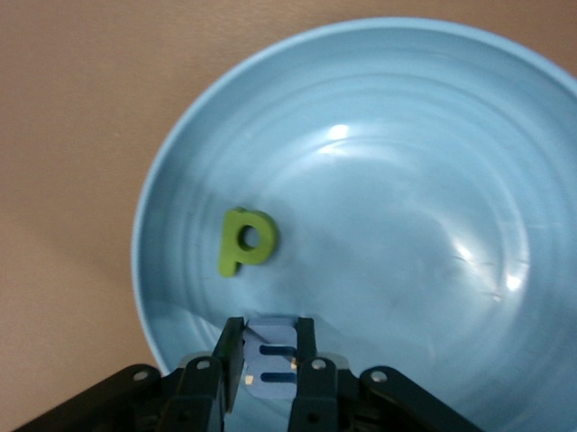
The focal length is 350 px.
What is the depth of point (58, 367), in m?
0.20
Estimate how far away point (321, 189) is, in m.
0.15
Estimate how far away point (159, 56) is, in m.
0.15
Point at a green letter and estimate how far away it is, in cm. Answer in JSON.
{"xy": [237, 252], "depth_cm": 15.6}
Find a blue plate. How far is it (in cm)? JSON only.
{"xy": [406, 148], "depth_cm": 14.4}
